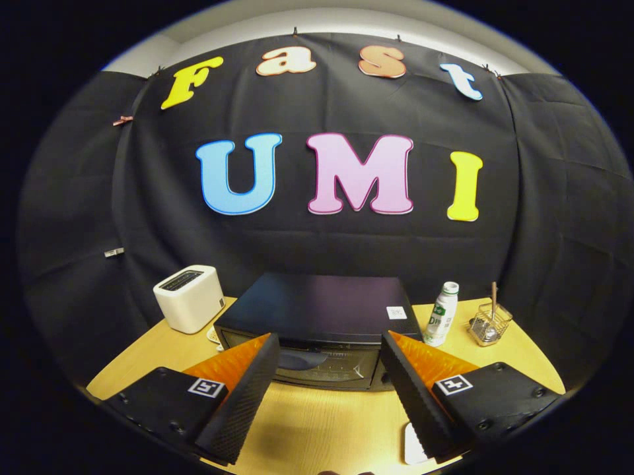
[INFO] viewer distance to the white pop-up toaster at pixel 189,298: 0.473 m
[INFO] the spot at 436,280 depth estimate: 0.766 m
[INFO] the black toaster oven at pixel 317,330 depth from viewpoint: 0.282 m
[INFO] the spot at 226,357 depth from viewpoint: 0.098 m
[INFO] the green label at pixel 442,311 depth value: 0.404 m
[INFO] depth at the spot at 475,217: 0.701 m
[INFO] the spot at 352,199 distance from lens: 0.701 m
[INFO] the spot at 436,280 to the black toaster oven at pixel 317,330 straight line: 0.685 m
